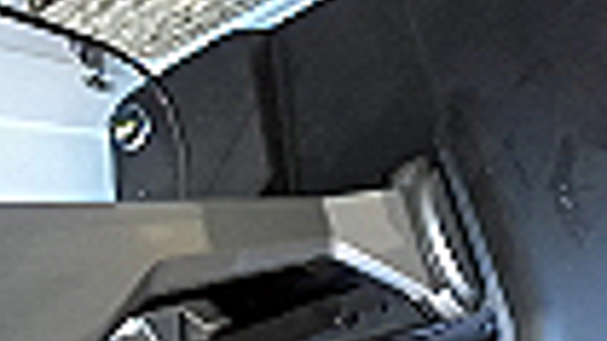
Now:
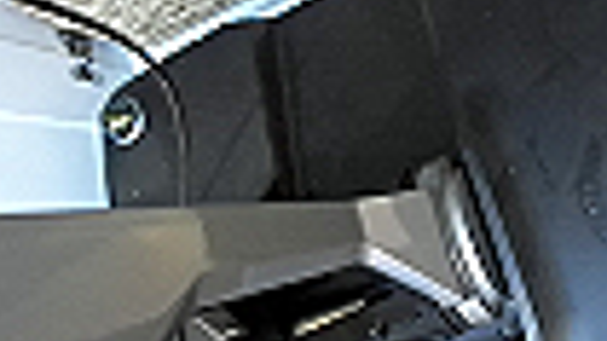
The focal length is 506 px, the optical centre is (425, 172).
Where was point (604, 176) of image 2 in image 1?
[577, 175]
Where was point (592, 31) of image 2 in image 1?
[566, 36]
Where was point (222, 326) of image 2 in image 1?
[205, 315]
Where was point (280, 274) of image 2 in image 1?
[239, 262]
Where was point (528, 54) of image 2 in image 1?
[506, 59]
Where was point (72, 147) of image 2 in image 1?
[82, 152]
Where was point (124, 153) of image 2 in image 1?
[130, 158]
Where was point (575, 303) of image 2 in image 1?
[548, 298]
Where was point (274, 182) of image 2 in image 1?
[269, 185]
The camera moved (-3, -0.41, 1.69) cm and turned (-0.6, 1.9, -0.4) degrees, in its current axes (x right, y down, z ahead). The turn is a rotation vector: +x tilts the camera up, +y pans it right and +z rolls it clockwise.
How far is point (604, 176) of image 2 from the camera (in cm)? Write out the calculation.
Match in image 1: (577, 175)
Lens distortion: small
Corrected for the turn = (577, 175) rotated by (0.6, -1.9, 0.4) degrees = (559, 171)
Disparity in x = 559 - 604 = -45 px
Pixels from centre = 559 - 425 = 134 px
Depth = (focal length * move right - pixels from centre * move ahead) / disparity = (506 * (-3) - 134 * 1.69) / (-45) = (-1518 - 226.46) / (-45) = -1744.46 / (-45) = 38.8 cm
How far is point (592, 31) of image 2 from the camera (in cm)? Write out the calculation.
Match in image 1: (566, 36)
Lens distortion: small
Corrected for the turn = (566, 36) rotated by (0.6, -1.9, 0.4) degrees = (549, 32)
Disparity in x = 549 - 592 = -43 px
Pixels from centre = 549 - 425 = 124 px
Depth = (focal length * move right - pixels from centre * move ahead) / disparity = (506 * (-3) - 124 * 1.69) / (-43) = (-1518 - 209.56) / (-43) = -1727.56 / (-43) = 40.2 cm
